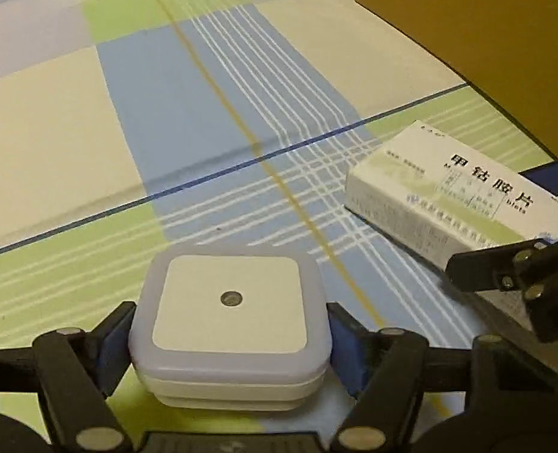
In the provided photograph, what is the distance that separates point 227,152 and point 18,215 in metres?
0.13

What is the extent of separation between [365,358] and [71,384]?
72 mm

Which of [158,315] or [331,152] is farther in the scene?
[331,152]

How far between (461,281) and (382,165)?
73 millimetres

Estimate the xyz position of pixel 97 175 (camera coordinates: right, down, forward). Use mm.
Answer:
(-105, -29, 245)

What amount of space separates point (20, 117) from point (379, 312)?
265 millimetres

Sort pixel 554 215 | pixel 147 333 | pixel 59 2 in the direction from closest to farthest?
1. pixel 147 333
2. pixel 554 215
3. pixel 59 2

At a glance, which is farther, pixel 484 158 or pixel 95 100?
pixel 95 100

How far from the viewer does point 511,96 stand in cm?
29.1

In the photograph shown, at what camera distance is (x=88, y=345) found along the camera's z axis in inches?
4.08

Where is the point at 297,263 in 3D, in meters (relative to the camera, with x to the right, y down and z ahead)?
(0.007, 0.012, 0.153)

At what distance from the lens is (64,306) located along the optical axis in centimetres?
19.6

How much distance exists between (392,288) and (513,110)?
0.607 feet

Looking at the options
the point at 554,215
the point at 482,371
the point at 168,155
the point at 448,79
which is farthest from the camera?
the point at 448,79

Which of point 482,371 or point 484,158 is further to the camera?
point 484,158

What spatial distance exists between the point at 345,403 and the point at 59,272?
0.15 m

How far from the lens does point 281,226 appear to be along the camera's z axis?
0.767ft

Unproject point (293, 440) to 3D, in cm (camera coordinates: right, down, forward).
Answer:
(0.3, 3.3, 6.4)

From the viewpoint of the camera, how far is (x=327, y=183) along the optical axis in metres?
0.25

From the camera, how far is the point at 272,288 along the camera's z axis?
144 millimetres

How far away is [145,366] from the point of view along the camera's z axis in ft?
0.39

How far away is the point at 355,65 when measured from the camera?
32.5 centimetres

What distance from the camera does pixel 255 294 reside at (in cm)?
14.2
